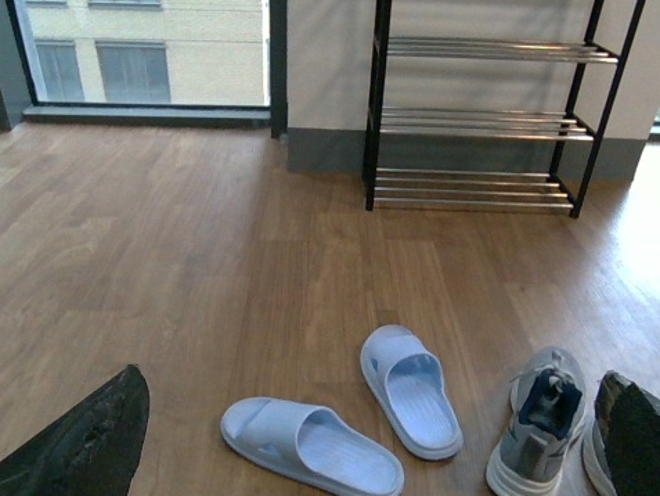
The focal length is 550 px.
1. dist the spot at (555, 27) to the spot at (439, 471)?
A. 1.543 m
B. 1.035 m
B
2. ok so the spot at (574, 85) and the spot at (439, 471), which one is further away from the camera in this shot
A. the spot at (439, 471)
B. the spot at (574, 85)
B
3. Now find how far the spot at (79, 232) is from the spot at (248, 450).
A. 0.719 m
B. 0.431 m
A
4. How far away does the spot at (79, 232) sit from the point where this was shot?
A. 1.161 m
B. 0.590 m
A
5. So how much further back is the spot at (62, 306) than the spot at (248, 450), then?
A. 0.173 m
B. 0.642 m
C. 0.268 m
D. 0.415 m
C
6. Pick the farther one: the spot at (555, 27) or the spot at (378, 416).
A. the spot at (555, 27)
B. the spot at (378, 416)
A
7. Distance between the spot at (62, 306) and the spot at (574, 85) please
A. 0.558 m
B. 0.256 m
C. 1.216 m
C
